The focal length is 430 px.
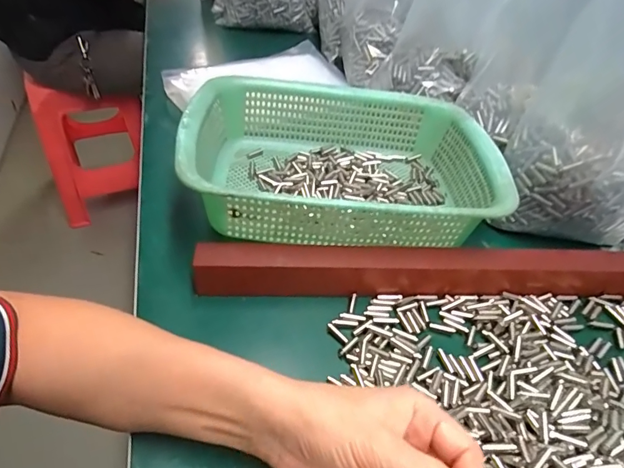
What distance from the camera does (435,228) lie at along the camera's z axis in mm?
372

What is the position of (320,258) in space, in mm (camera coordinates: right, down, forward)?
(7, 21, 346)

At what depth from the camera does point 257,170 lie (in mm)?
475

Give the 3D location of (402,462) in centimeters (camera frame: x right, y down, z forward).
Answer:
(4.0, 10.1, 18.5)

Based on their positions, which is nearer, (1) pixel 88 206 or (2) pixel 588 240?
(2) pixel 588 240

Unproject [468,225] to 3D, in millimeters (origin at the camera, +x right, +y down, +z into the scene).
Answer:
(138, -7, 378)

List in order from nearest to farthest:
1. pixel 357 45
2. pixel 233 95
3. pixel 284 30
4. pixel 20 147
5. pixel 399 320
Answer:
pixel 399 320
pixel 233 95
pixel 357 45
pixel 284 30
pixel 20 147

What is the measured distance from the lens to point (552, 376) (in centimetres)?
31.2

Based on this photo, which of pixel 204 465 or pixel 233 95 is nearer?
pixel 204 465

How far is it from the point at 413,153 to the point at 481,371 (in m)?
0.290

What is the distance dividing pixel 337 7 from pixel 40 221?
1.267m

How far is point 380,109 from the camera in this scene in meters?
0.507

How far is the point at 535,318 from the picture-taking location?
0.357 meters

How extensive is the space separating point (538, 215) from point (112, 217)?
1391mm

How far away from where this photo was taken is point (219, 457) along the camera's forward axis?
264mm

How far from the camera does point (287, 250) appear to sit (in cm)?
35.3

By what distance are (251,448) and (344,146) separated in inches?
15.06

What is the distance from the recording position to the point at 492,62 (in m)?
0.486

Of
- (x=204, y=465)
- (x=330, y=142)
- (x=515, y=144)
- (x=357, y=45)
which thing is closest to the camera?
(x=204, y=465)

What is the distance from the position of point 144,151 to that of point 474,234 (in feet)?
1.281

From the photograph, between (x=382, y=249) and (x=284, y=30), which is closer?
(x=382, y=249)

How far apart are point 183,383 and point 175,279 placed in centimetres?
13.7

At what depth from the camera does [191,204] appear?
1.421 feet
